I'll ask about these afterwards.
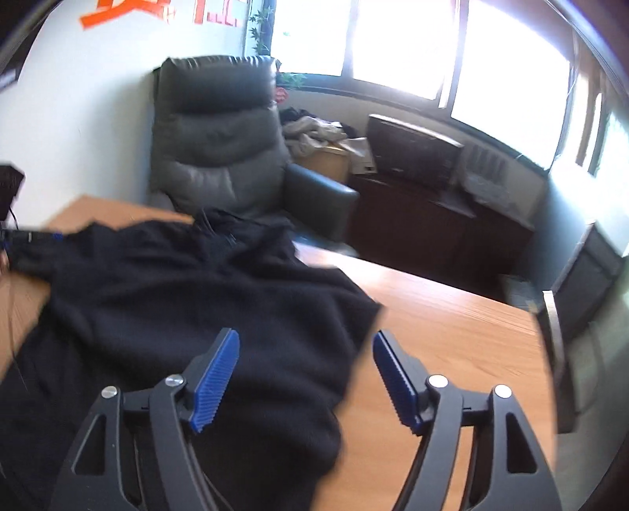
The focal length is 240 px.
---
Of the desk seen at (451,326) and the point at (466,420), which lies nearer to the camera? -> point at (466,420)
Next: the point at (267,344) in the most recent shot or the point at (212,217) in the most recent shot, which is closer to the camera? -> point at (267,344) in the most recent shot
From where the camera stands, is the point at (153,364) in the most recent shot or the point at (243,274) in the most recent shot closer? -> point at (153,364) in the most recent shot
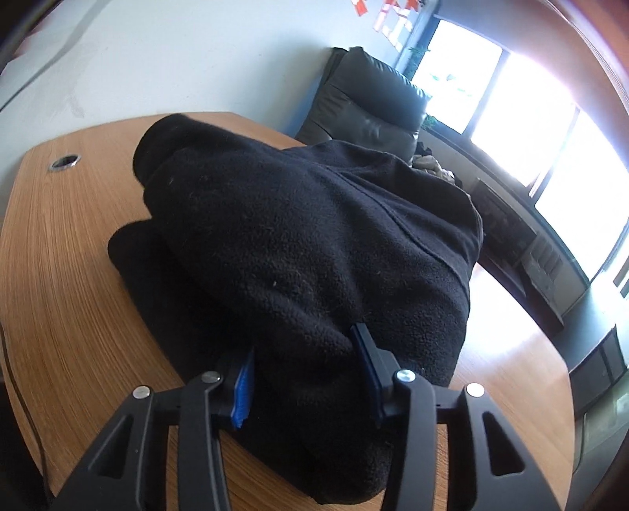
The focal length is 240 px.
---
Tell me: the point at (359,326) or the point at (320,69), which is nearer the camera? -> point at (359,326)
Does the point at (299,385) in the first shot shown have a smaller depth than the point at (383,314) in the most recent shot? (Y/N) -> N
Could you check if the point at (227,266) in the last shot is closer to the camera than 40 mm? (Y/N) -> N
